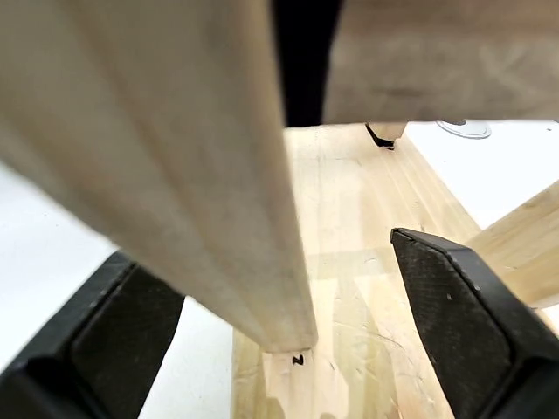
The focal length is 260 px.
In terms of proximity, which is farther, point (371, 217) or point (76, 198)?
point (371, 217)

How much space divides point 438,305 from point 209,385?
100 millimetres

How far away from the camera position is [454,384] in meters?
0.06

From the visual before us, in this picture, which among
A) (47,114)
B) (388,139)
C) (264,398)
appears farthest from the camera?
(388,139)

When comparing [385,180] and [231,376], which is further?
[385,180]

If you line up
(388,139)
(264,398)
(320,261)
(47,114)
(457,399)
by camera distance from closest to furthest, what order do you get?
(47,114) → (457,399) → (264,398) → (320,261) → (388,139)

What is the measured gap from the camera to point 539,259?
4.55 inches

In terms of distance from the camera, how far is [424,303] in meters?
0.08

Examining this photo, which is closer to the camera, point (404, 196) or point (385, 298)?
point (385, 298)

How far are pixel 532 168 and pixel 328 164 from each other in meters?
0.18

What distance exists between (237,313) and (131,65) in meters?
0.07

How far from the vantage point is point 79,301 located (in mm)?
56

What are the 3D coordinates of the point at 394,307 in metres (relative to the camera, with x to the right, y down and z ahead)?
(0.053, 0.044, 0.136)

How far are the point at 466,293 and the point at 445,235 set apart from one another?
5.16 inches

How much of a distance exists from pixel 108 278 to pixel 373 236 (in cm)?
14.5

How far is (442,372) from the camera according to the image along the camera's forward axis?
69 millimetres

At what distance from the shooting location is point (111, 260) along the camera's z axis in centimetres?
6.6

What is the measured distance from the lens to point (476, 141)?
0.854ft

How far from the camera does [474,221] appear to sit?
0.613ft

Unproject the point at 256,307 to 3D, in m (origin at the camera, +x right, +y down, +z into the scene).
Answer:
(-0.010, 0.024, 0.074)

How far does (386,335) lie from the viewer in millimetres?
127

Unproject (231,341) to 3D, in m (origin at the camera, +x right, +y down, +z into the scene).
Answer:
(-0.028, 0.058, 0.128)

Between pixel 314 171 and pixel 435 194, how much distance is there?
0.10 m
